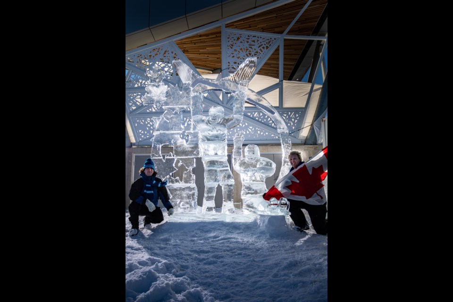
The width of the man in blue jacket is 0.64 m.
The range from the camera to the man in blue jacket is 4.94 m.
